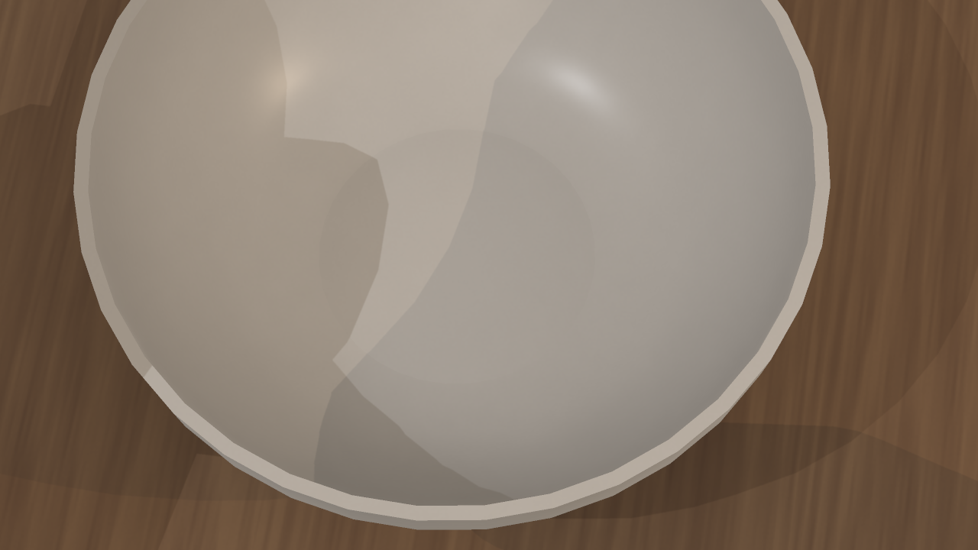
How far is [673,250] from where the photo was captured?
599 mm

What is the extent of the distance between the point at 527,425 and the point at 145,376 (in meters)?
0.090

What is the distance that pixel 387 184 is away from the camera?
2.007 feet

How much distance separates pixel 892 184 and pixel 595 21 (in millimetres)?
77

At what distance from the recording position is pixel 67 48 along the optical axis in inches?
24.82

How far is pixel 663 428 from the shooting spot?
56.3cm

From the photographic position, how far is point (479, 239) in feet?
1.989

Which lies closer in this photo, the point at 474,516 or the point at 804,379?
the point at 474,516

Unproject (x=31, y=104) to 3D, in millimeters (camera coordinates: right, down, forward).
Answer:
(-105, -39, 625)

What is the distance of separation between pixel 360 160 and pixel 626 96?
0.062m

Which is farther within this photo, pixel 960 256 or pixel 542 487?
pixel 960 256

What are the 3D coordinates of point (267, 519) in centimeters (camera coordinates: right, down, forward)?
(-4.8, 5.3, 58.6)

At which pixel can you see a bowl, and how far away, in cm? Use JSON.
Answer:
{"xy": [451, 237], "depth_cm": 60.7}

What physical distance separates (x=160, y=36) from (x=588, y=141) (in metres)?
0.100

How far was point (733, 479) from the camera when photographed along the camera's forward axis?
1.931 feet

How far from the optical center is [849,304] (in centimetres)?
60.4

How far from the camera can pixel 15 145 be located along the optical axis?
62.1 centimetres
